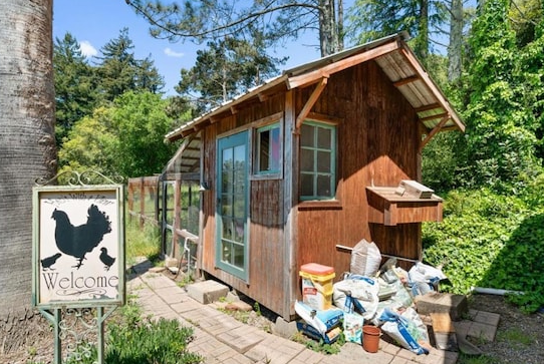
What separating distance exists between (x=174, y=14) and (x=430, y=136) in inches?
288

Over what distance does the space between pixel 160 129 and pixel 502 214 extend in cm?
1505

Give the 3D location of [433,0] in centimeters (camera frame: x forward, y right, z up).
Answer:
(1178, 629, 710)

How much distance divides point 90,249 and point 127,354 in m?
1.16

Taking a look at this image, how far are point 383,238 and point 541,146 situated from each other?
6846 mm

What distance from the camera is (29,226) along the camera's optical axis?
298 cm

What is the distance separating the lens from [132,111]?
15.9 m

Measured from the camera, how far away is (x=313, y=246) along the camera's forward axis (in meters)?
3.67

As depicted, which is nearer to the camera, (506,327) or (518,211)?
(506,327)

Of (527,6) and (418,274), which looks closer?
(418,274)

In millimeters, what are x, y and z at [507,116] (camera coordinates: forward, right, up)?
(8059, 6306, 1741)

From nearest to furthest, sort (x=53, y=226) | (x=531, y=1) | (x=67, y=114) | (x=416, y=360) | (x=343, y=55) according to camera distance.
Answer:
(x=53, y=226)
(x=416, y=360)
(x=343, y=55)
(x=531, y=1)
(x=67, y=114)

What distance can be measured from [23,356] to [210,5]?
30.5ft

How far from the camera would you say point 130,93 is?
1803 cm

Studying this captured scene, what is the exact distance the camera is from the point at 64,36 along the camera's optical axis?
99.2 ft

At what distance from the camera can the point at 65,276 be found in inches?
76.2

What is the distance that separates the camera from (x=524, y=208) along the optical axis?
5.82 m

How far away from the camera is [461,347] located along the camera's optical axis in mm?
3132

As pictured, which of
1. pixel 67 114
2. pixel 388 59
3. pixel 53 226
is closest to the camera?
pixel 53 226

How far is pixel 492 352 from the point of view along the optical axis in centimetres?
314

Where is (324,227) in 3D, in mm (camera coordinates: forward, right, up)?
(3805, 681, -591)

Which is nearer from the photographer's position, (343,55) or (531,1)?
(343,55)

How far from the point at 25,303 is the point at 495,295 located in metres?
6.19
